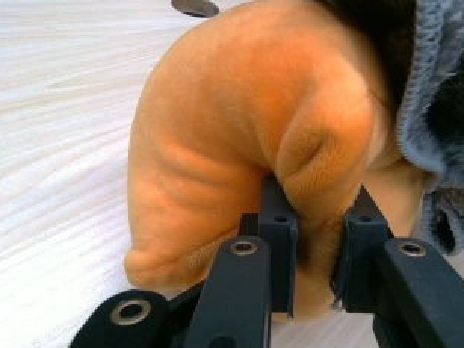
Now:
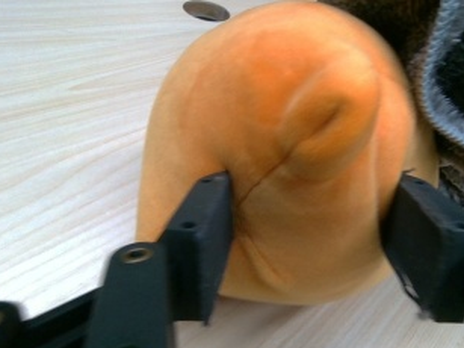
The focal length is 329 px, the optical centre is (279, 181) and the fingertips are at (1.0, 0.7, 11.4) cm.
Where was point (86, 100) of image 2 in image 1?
[67, 98]
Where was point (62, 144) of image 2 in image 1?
[38, 143]
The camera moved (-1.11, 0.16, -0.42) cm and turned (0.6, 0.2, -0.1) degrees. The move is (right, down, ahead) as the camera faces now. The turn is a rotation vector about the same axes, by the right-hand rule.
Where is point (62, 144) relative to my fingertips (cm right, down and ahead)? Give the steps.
Match in image 1: (38, 143)
Lens distortion: small
Without the rotation = (38, 143) rotated by (-0.6, -0.2, 0.1) degrees = (37, 146)
Parallax in x = 37 - 62 = -25 px
Pixels from centre = 37 - 279 = -242 px
Depth = (focal length · move right - pixels from centre · move ahead) / parallax = (329 · (-1.11) - (-242) · (-0.42)) / (-25) = (-365.19 - 101.64) / (-25) = -466.83 / (-25) = 18.7 cm
Right of the camera ≈ -12.5 cm
Down from the camera ≈ -2.1 cm
From the fingertips = (right, down, depth) - fingertips = (-12.5, -2.1, 18.7) - (1.0, 0.7, 11.4) = (-13.5, -2.8, 7.3) cm
If I closed now, would that point be between the fingertips? no
